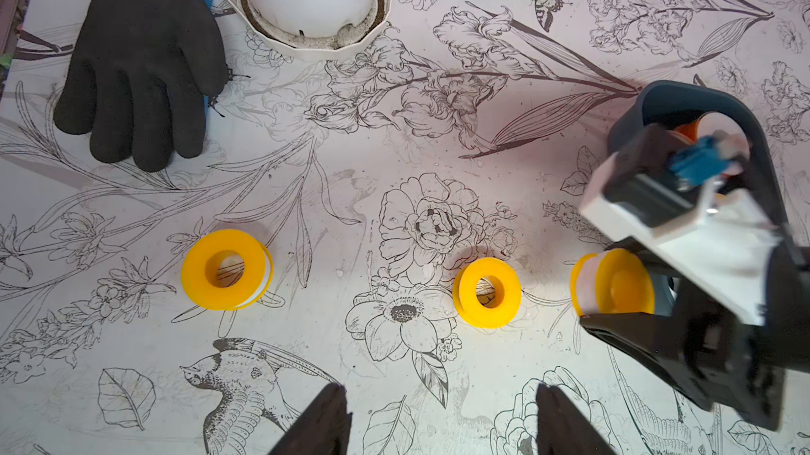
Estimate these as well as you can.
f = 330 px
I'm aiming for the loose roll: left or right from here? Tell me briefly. Hmm, right.
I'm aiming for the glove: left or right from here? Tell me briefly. Hmm, left.
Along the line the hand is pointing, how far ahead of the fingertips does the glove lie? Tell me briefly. About 0.243 m along the axis.
